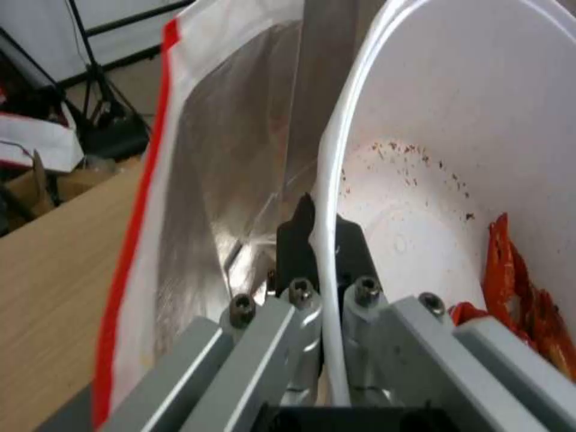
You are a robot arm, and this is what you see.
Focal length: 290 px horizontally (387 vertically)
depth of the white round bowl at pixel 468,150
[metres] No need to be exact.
around 0.2 meters

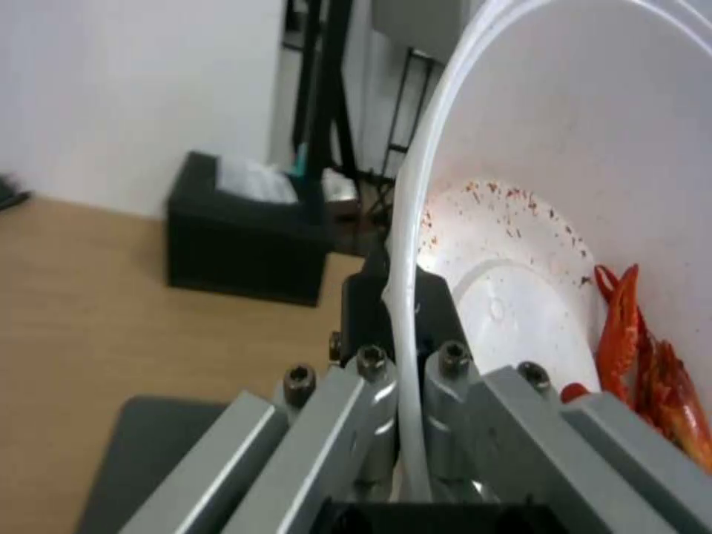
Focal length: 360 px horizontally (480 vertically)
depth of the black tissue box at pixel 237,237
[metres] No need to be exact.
around 0.5 meters

